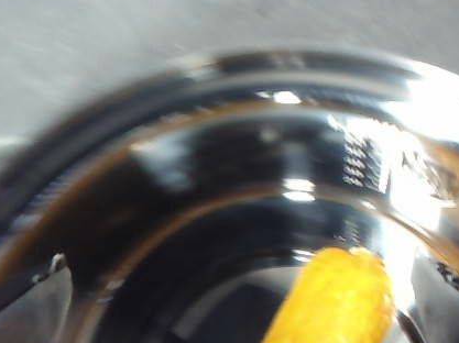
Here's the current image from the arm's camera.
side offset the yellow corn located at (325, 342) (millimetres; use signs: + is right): +29
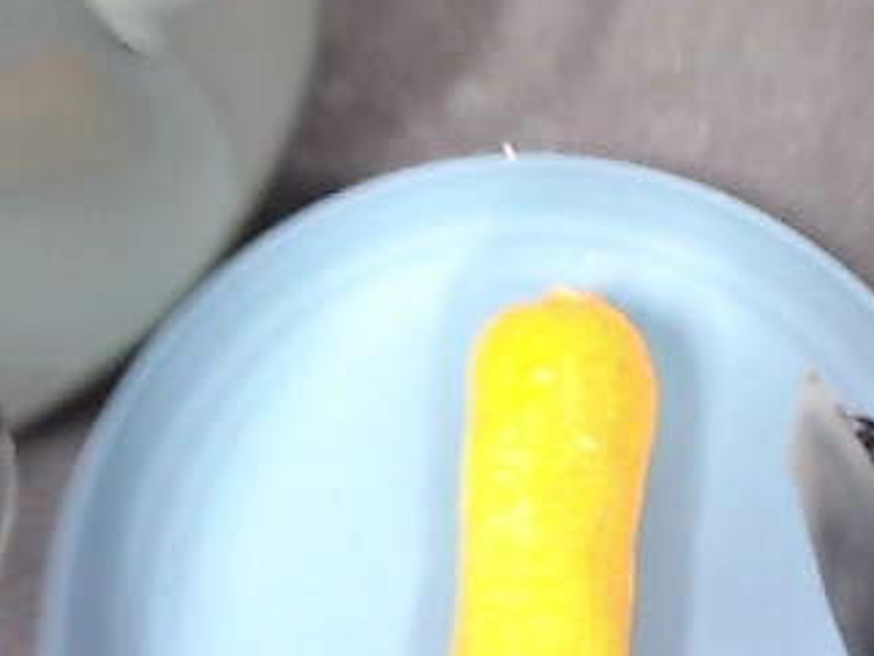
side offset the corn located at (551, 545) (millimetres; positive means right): +28
